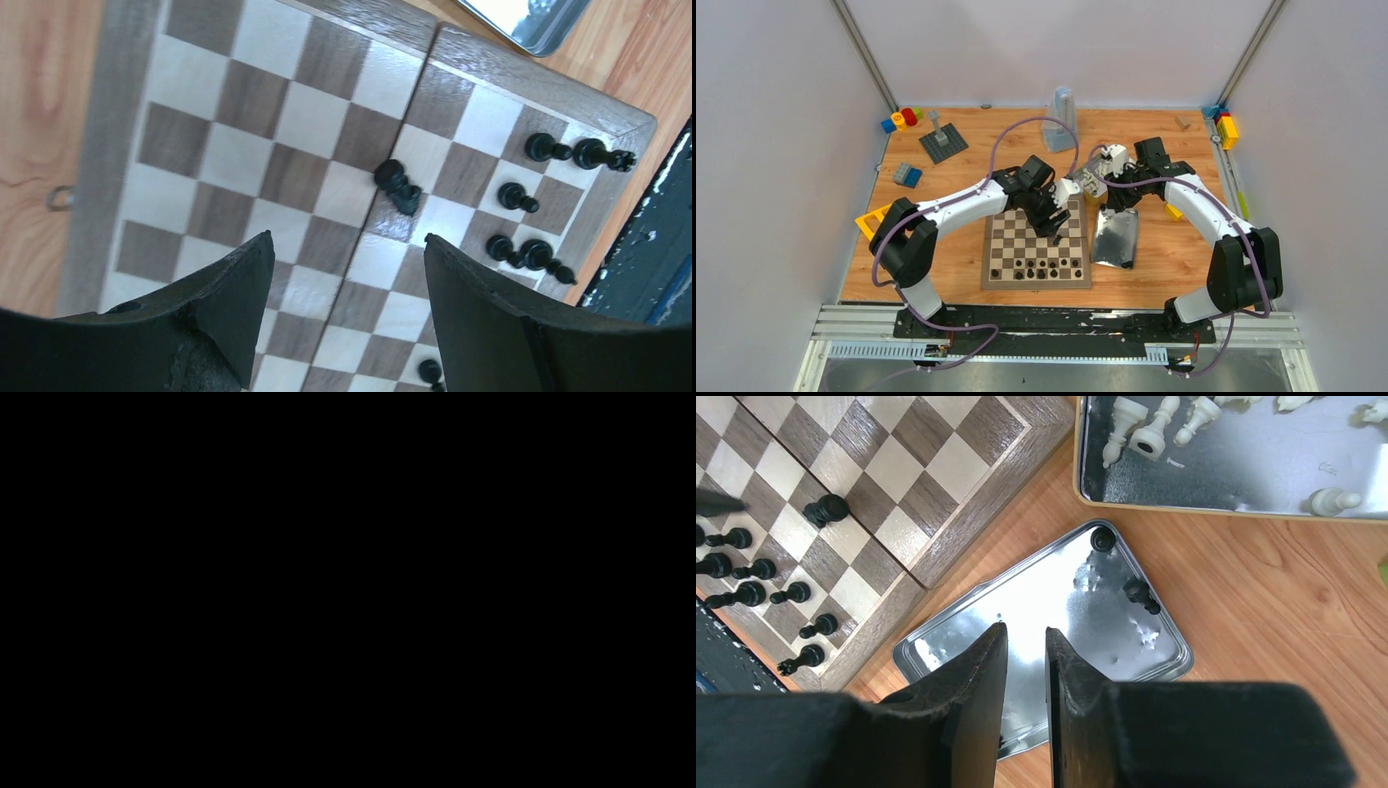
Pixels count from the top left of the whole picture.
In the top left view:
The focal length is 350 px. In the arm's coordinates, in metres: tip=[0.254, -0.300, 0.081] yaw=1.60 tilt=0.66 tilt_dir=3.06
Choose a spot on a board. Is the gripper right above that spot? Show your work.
Board: pixel (94, 189)
Going straight down, the gripper lands at: (342, 213)
Error right in the picture ≈ -0.122 m
Error up in the picture ≈ 0.015 m
Picture right, in the arm's axes = (cos(yaw), sin(yaw)) = (cos(1.60), sin(1.60)) = (-0.029, 1.000)
Picture up, in the arm's axes = (-sin(yaw), cos(yaw)) = (-1.000, -0.029)
Move = error right × picture right + error up × picture up = -0.122 × (-0.029, 1.000) + 0.015 × (-1.000, -0.029) = (-0.011, -0.122) m
New position = tip + move = (0.254, -0.300) + (-0.011, -0.122) = (0.243, -0.422) m
Length of the move = √((-0.011)² + (-0.122)²) = 0.122 m
Lined up (within 0.02 m)? 0.122 ≥ 0.02, so no
